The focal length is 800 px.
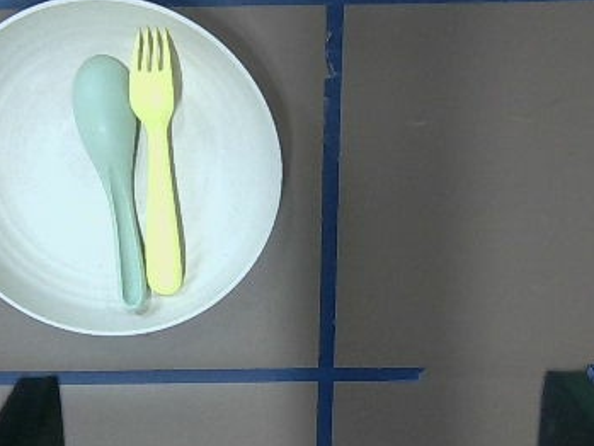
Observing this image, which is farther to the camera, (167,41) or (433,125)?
(433,125)

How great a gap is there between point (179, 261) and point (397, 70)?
0.556 ft

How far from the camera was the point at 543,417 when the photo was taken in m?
0.147

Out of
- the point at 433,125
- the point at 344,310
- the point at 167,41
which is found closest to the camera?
the point at 167,41

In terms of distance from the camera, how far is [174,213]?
46.7cm

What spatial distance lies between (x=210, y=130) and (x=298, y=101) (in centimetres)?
5.4

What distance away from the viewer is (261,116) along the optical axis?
451 mm

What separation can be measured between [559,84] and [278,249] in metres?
0.191

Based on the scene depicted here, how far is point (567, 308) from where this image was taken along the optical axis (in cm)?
51.5

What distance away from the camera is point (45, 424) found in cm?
13.0

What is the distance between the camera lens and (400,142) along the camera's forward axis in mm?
475

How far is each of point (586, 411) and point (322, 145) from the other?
352 mm

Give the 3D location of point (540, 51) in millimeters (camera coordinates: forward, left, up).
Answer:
(462, -138, 98)

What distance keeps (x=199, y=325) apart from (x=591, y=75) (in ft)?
0.912

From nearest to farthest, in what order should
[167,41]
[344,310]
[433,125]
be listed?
[167,41] < [433,125] < [344,310]

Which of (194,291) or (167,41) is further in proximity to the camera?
(194,291)

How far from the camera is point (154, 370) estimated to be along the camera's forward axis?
0.513 m

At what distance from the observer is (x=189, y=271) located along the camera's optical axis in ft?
1.583

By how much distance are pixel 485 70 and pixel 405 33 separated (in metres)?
0.052

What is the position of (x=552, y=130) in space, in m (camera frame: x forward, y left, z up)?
(0.478, -0.149, 0.055)

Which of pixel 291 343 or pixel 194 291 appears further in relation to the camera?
pixel 291 343

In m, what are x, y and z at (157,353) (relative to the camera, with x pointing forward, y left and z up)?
(0.509, 0.090, -0.084)

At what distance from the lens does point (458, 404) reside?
0.532m
